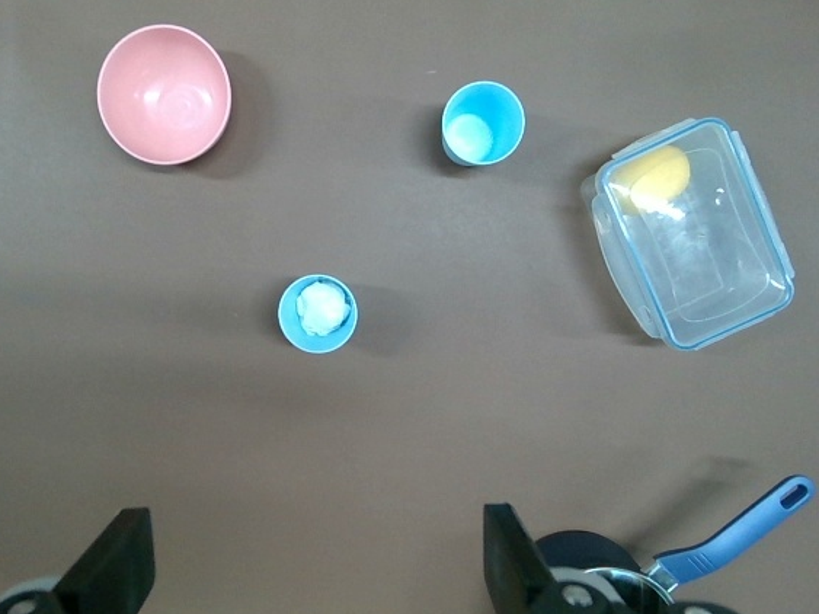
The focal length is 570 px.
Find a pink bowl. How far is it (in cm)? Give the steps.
Pixel: (165, 83)
Opposite edges: (164, 25), (164, 163)
Size in the image = 163 - 25 = 138 px
Actual size ~ 13.5 cm
Distance = focal length * actual size / size in the image = 570 * 13.5 / 138 = 55.8 cm
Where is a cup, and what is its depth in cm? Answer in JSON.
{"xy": [485, 115], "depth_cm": 58.0}
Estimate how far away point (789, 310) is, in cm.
60.8
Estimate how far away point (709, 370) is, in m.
0.619
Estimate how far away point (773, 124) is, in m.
0.588
